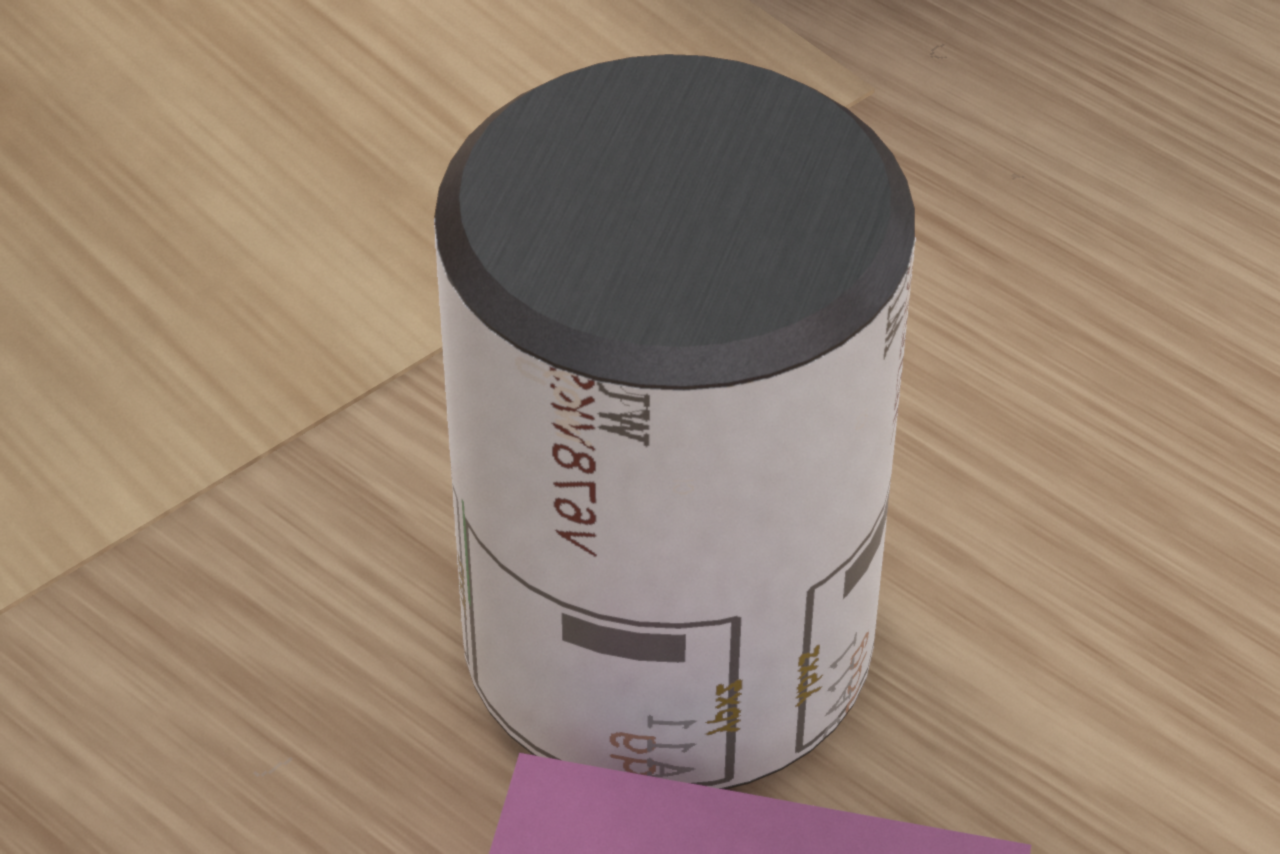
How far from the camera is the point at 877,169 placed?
431 millimetres

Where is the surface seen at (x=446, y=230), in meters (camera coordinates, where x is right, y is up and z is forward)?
(-0.029, 0.030, 0.425)

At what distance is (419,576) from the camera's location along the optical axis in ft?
1.70

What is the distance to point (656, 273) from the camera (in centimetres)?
41.5

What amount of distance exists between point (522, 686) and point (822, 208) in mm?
103

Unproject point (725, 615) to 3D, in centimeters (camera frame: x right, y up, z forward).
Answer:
(1.4, -3.0, 44.5)

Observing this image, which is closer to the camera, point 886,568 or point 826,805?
point 826,805

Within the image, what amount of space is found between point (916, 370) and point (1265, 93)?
118 mm

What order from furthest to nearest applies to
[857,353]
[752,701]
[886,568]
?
[886,568] → [752,701] → [857,353]

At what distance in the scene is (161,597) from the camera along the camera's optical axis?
515 millimetres

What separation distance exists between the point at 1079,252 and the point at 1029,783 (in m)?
0.14

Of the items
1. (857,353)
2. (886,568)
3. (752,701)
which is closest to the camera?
(857,353)

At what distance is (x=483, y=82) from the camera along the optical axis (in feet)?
2.01

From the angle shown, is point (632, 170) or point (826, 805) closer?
point (632, 170)

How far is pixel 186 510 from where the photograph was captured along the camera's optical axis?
52.9cm

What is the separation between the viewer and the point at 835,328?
411 mm

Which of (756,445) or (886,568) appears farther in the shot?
(886,568)

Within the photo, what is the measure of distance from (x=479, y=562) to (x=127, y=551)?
0.301 ft

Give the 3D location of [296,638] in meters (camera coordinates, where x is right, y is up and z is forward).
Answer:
(-0.062, -0.038, 0.508)

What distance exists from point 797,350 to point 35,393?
0.20 m

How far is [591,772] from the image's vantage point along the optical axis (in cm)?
45.5

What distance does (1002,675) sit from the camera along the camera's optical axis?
50.3 cm

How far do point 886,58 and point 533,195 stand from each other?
211 mm
